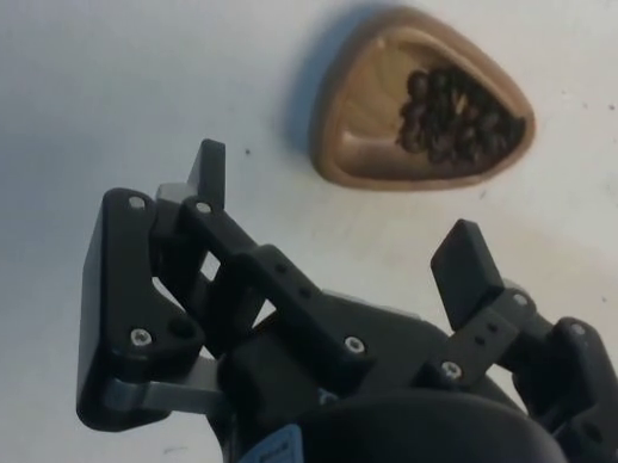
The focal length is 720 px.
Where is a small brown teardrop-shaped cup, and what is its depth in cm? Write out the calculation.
Location: (424, 104)
Opposite edges: (317, 99), (525, 99)
Span in the image = 525 - 317 = 208 px
Real span ≈ 8.5 cm
Distance from the camera = focal length × real span / span in the image = 720 × 8.5 / 208 = 29.4 cm
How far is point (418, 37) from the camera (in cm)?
28.1
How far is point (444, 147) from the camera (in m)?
0.321
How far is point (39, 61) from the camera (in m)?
0.307
